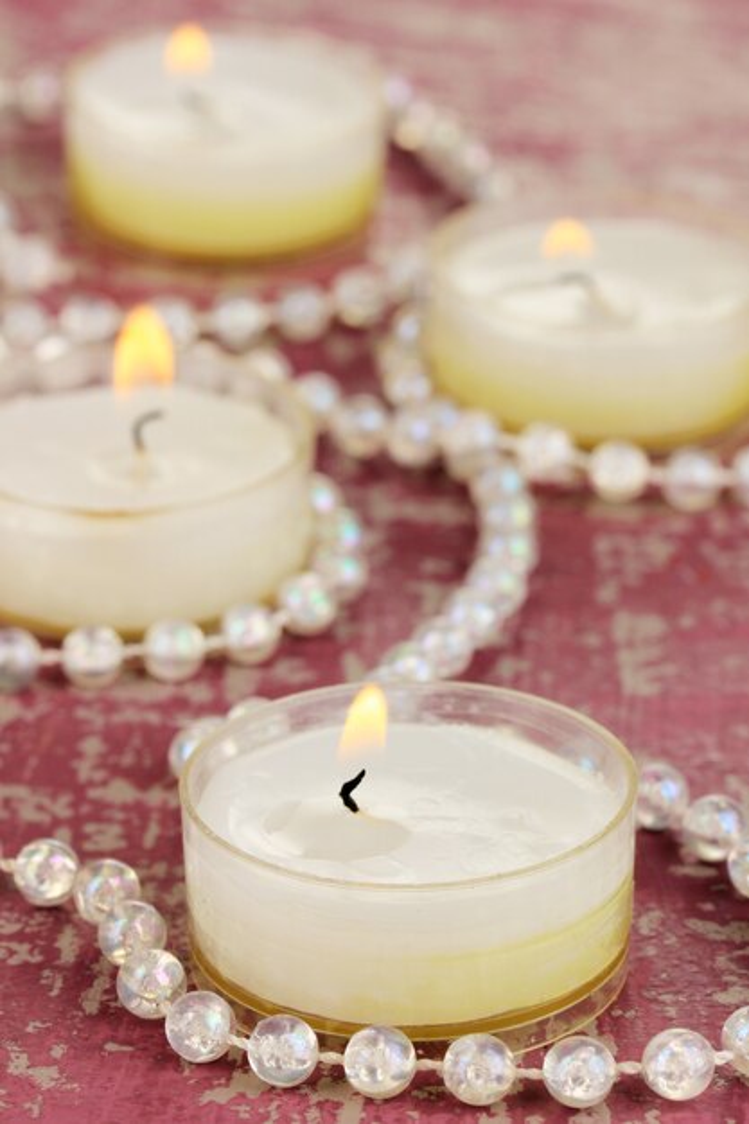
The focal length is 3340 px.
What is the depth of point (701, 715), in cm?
32.8
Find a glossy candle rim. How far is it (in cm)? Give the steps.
Location: (424, 693)
Edges: (180, 794), (636, 776)
Span in the image = √((636 - 180)² + (794 - 776)²) = 456 px
True span ≈ 3.9 cm
Distance from the camera = focal length · true span / span in the image = 3340 · 3.9 / 456 = 28.6 cm
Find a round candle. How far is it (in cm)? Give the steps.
Location: (414, 860)
Edges: (187, 864), (629, 857)
Span in the image = √((629 - 187)² + (864 - 857)²) = 442 px
True span ≈ 3.7 cm
Distance from the camera = focal length · true span / span in the image = 3340 · 3.7 / 442 = 28.0 cm
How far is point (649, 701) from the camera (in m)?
0.331
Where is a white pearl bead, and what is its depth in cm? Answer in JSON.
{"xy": [478, 1069], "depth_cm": 27.1}
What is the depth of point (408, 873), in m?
0.275
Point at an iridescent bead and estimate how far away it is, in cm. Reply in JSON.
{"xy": [678, 1063], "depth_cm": 27.3}
